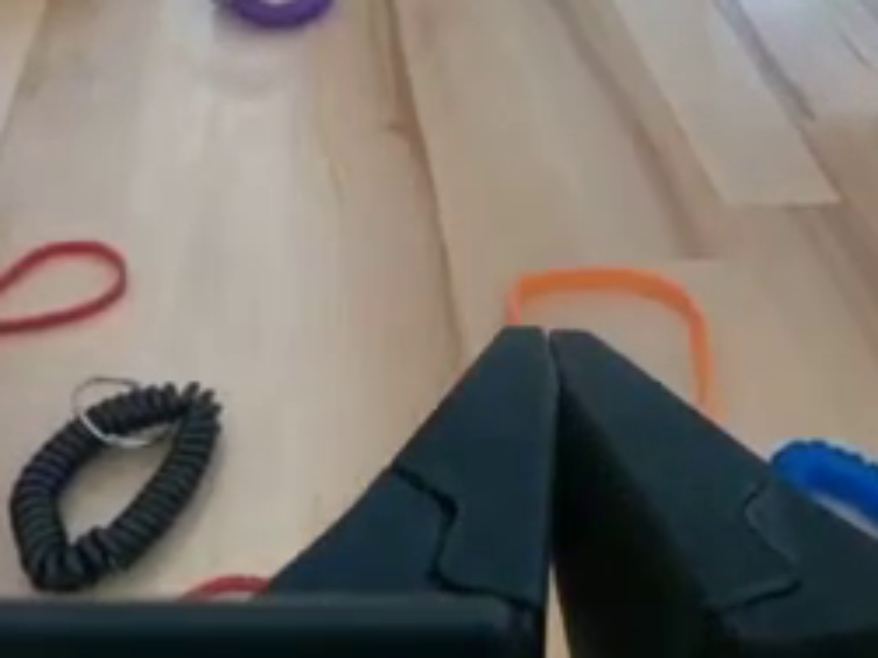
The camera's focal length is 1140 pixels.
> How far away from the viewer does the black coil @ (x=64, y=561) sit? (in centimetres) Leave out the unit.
23.7
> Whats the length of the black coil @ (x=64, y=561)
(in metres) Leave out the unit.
0.056
